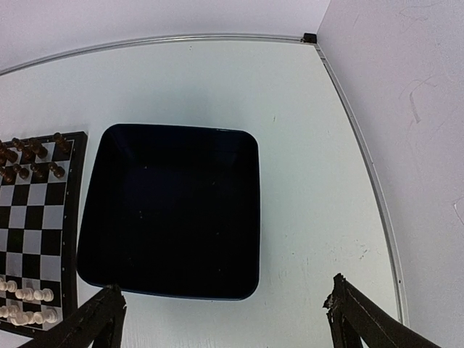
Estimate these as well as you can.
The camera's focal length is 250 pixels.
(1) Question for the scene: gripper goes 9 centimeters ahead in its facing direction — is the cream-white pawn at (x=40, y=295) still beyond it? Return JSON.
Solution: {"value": false}
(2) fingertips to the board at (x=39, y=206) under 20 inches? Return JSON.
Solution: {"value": true}
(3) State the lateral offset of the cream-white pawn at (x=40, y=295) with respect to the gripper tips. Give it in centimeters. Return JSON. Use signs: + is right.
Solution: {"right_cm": -20.5}
